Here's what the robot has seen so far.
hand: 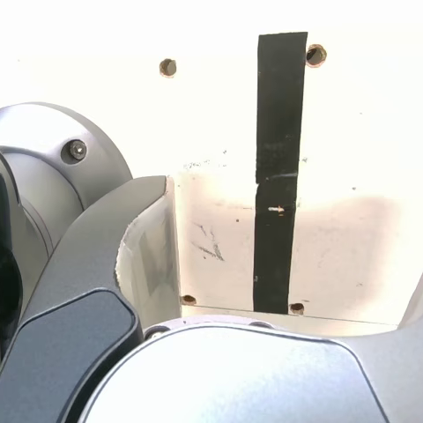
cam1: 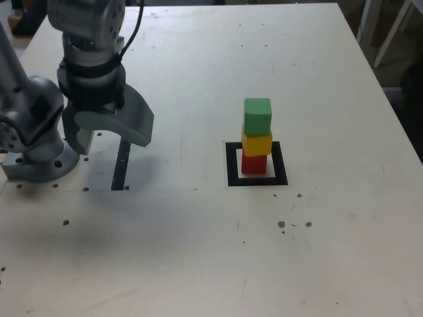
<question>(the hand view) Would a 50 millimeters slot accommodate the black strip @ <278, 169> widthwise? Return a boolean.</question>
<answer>True</answer>
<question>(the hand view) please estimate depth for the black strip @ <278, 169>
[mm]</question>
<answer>Approx. 168 millimeters.</answer>
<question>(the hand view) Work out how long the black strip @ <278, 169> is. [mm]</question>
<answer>Approx. 149 millimeters.</answer>
